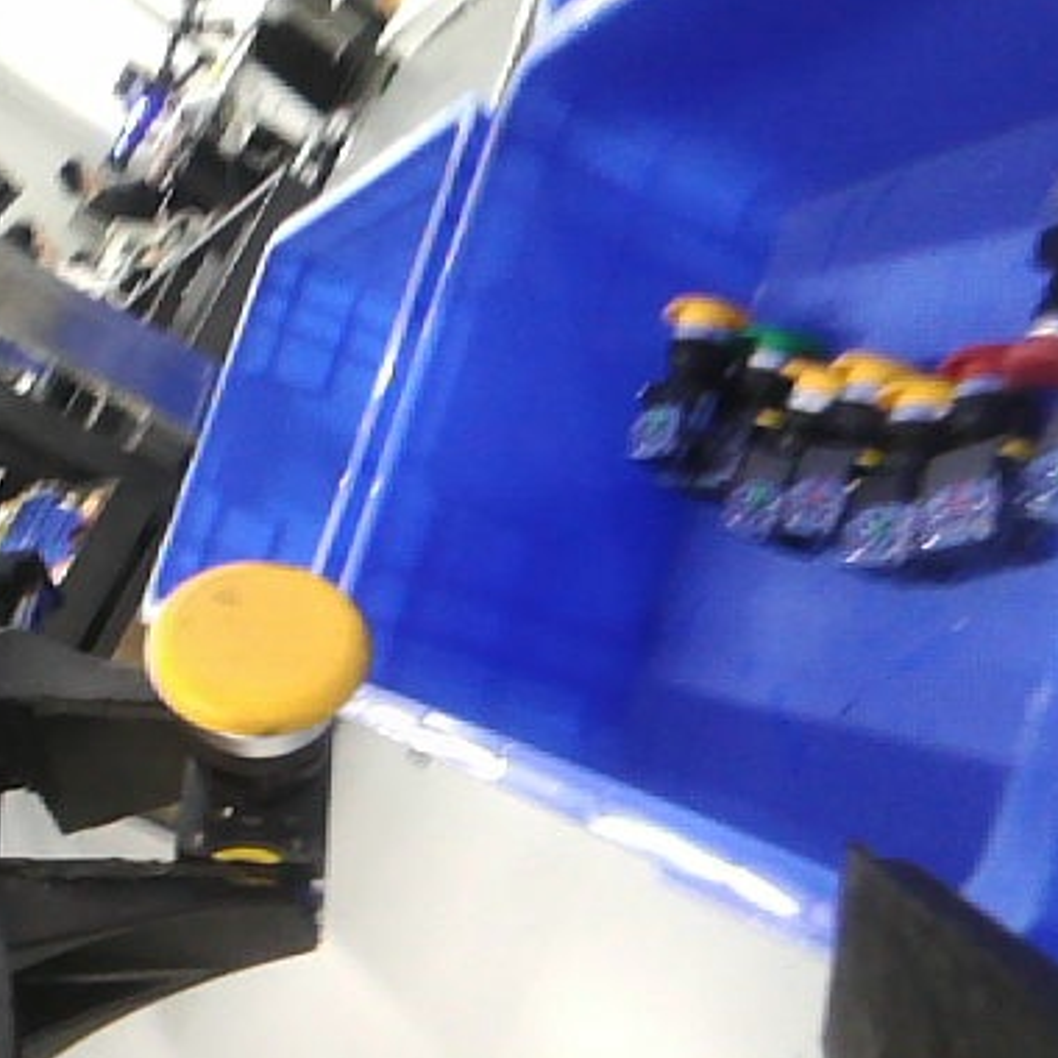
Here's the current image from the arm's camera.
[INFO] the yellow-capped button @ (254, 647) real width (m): 0.038
